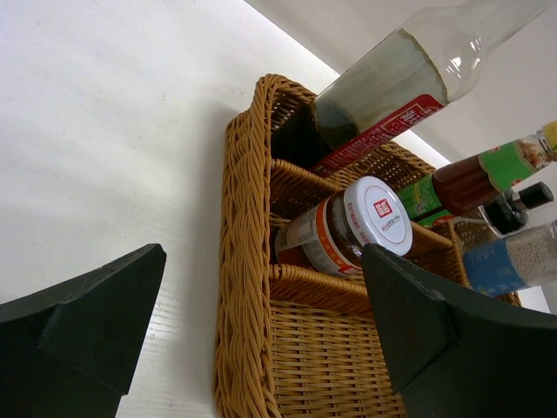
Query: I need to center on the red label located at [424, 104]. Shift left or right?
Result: Right.
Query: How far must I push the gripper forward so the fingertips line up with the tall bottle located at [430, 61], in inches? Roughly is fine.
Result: 5 inches.
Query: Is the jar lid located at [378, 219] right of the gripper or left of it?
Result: Right.
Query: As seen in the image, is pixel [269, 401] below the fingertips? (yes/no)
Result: Yes.
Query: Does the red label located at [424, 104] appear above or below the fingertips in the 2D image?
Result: Above.
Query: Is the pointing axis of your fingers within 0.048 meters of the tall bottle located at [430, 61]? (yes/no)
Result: No.
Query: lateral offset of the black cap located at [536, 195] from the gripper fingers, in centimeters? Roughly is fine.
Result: Right 29 centimeters.
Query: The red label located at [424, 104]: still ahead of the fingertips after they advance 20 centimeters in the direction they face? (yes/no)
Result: No.
